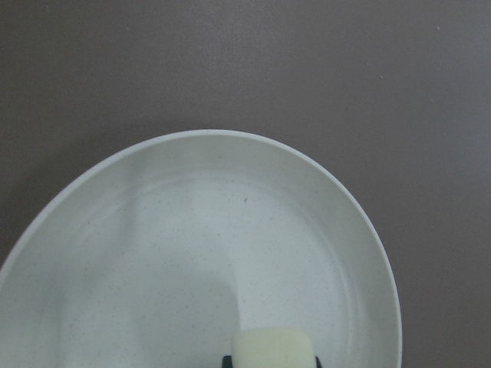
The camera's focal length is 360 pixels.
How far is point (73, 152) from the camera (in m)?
0.171
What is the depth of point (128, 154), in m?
0.151
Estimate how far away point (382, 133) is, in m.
0.255
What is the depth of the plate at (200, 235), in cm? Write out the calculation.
True size ≈ 18.1 cm
Edge pixels: (14, 249), (383, 249)
Apparent size = 383 - 14 = 369 px
Depth = focal length * true size / apparent size = 360 * 18.1 / 369 = 17.7 cm
